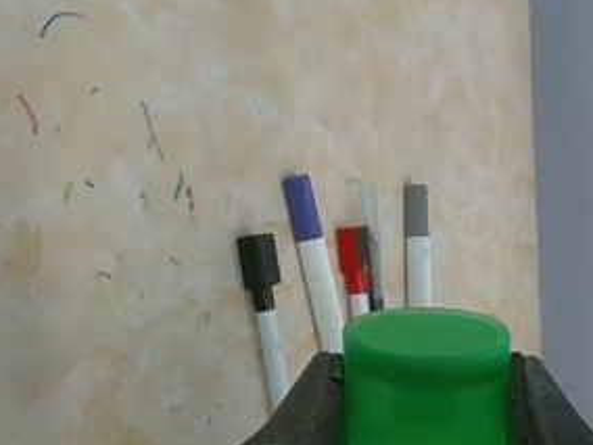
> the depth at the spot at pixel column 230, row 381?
Roughly 15.3 in.
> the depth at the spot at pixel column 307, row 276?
Roughly 17.0 in.
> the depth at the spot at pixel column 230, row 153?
Roughly 15.9 in.
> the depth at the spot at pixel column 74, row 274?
Roughly 13.2 in.
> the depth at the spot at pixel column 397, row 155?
Roughly 20.2 in.
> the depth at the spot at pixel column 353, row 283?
Roughly 18.0 in.
